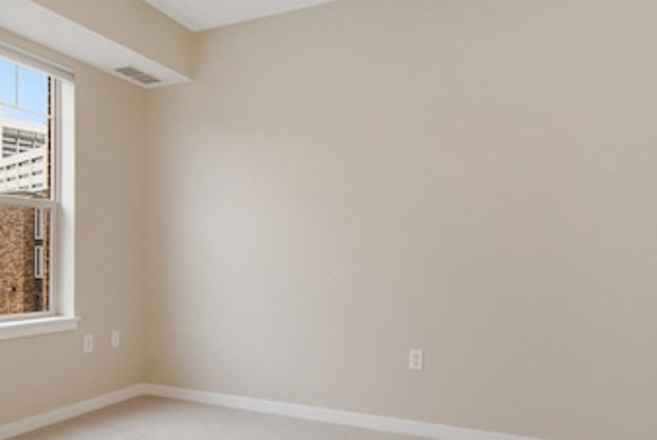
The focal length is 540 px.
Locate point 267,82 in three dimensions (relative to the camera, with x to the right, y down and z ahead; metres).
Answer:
(-0.47, -1.00, 3.95)

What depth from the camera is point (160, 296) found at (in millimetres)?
4209

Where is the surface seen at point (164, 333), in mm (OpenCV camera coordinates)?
(-1338, 922, 4170)

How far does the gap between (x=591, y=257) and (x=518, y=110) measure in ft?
3.08

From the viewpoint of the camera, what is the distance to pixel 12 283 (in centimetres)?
334

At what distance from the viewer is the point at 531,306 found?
3.20 m

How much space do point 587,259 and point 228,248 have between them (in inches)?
92.6

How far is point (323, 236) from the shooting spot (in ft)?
12.2

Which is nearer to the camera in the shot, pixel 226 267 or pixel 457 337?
pixel 457 337

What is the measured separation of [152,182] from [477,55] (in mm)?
2592

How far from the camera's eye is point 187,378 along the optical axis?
4.07m

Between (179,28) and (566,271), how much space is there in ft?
10.3

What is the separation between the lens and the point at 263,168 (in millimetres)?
3925

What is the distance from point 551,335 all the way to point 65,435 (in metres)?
2.96

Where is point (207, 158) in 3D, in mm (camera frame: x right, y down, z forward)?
(-963, -471, 4117)

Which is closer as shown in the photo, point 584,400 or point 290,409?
point 584,400

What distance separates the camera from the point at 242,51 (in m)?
4.05

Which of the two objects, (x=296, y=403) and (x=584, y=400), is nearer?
(x=584, y=400)

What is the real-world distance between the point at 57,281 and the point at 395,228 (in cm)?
239

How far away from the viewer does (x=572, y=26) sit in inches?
127

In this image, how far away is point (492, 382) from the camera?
3.26 meters
